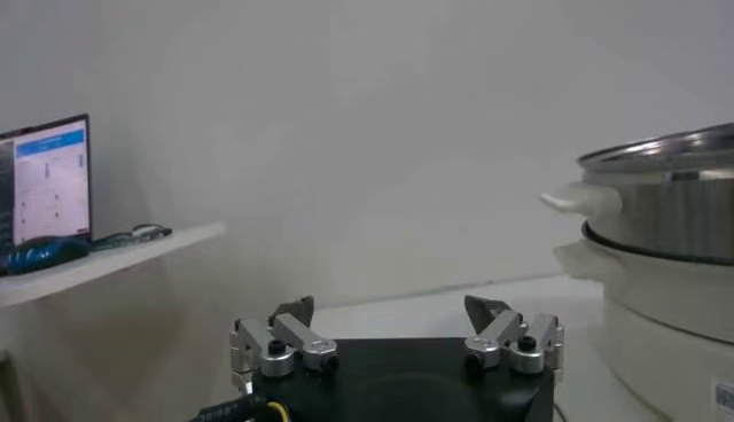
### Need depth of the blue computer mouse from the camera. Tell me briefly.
0.448 metres or so.

